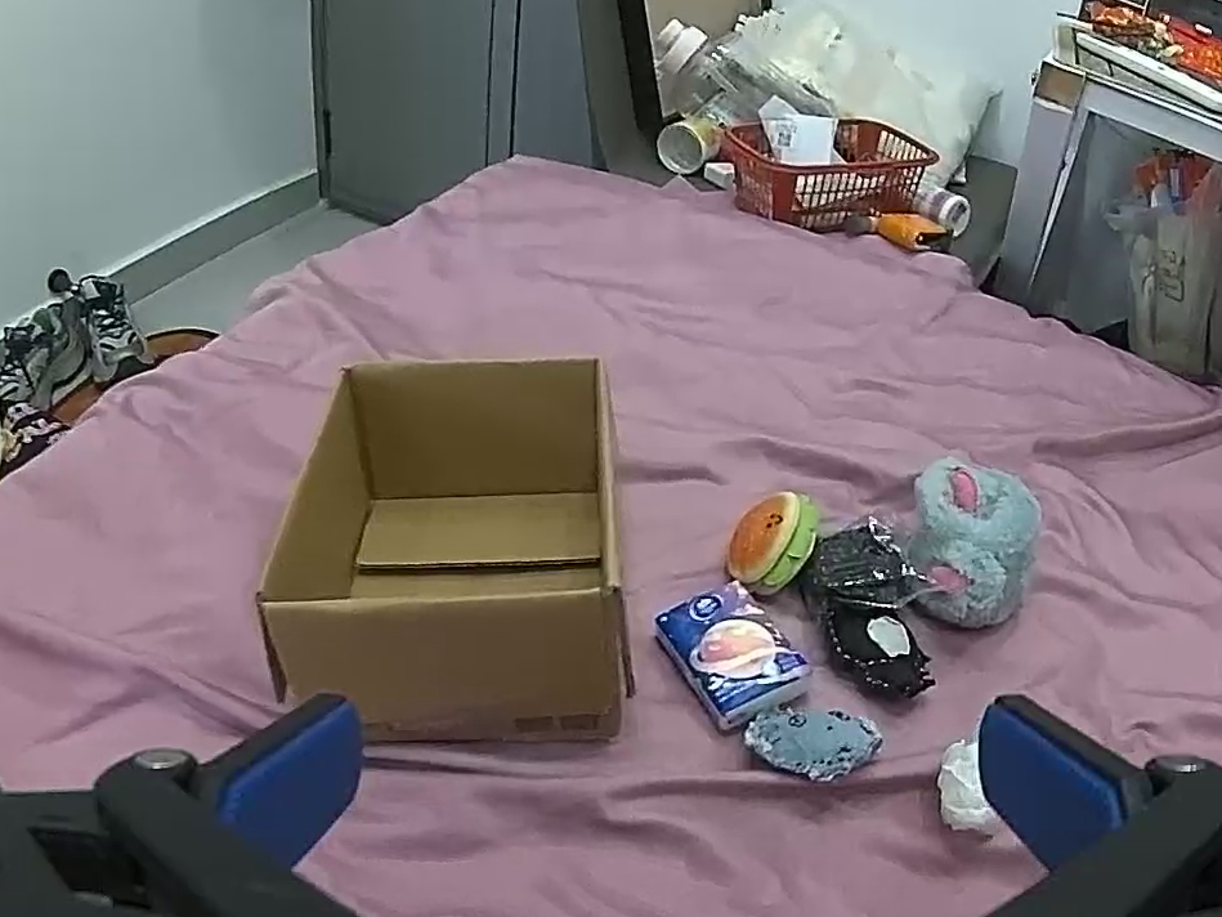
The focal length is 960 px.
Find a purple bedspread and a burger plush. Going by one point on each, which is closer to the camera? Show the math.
Purple bedspread: at (1074, 414), depth ~ 69.6 cm
Burger plush: at (771, 536), depth ~ 50.7 cm
Depths: 50.7 < 69.6
Closer to the camera: burger plush
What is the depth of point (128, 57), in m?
1.321
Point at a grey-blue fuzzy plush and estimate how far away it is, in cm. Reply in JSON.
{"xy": [974, 544], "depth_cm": 48.9}
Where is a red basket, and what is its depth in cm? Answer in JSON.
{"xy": [829, 162], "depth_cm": 88.1}
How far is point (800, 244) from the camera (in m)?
0.858
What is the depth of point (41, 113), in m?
1.219
